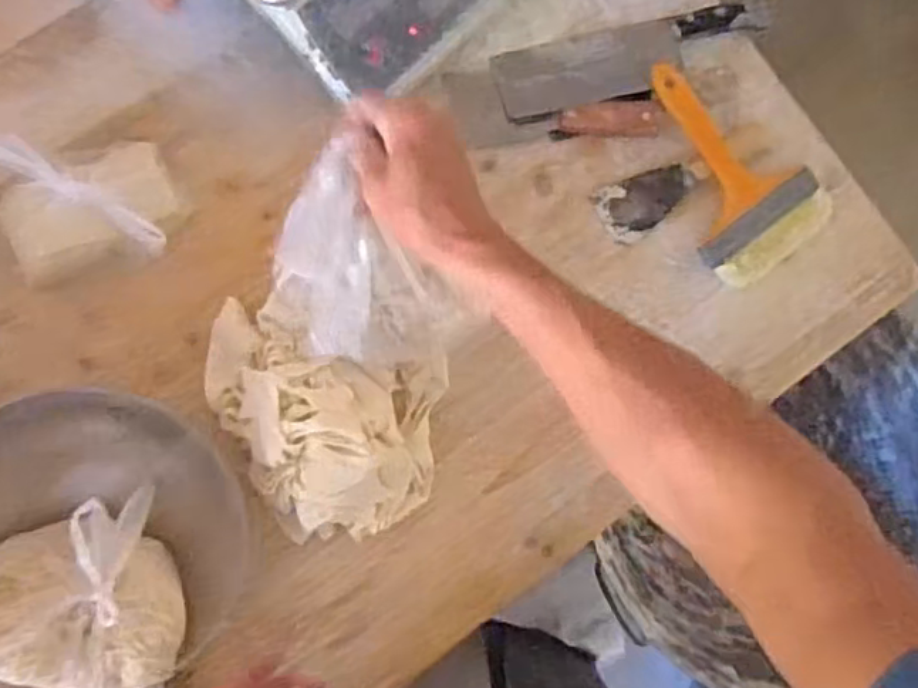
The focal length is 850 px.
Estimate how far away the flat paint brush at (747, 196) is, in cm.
76.7
